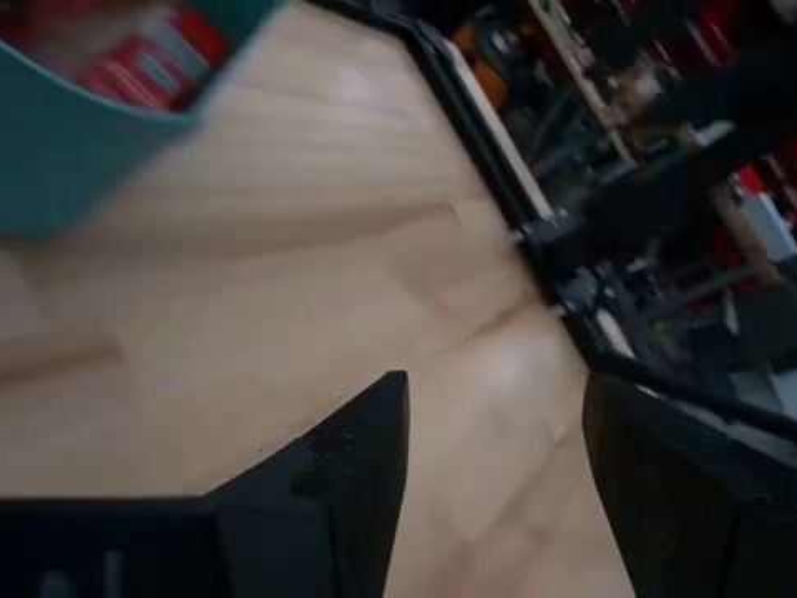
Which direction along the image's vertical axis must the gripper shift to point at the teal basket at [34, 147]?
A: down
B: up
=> B
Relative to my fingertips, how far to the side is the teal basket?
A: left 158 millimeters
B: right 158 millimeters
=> A
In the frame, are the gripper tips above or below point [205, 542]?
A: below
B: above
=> B
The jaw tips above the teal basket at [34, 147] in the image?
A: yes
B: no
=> B
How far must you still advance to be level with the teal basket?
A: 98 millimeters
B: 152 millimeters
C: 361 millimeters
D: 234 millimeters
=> A
